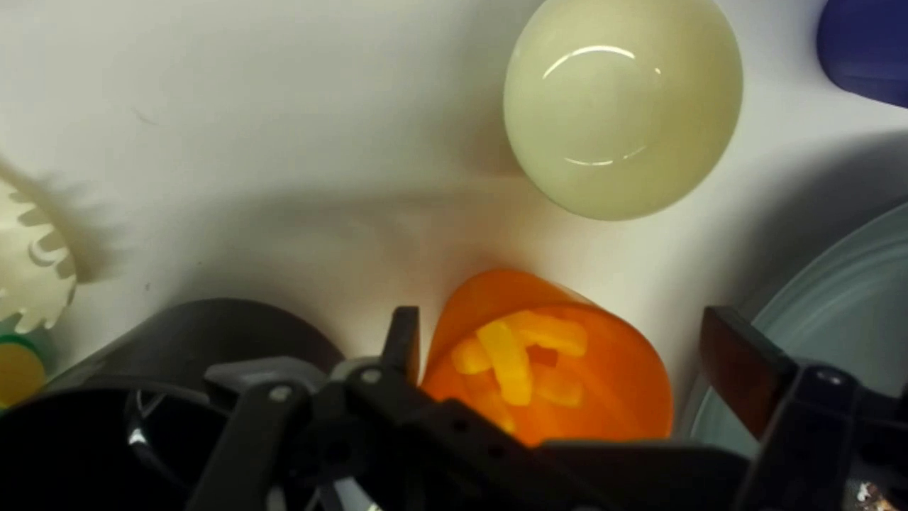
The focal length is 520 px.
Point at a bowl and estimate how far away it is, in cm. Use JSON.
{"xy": [624, 113], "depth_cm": 19.2}
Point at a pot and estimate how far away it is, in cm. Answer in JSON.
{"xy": [212, 337], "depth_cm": 17.1}
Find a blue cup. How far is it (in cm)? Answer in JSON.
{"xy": [869, 53], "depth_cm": 17.7}
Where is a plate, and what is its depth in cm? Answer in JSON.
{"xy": [838, 313], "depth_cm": 23.7}
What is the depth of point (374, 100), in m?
0.199
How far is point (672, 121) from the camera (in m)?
0.187
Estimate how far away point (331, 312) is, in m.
0.222
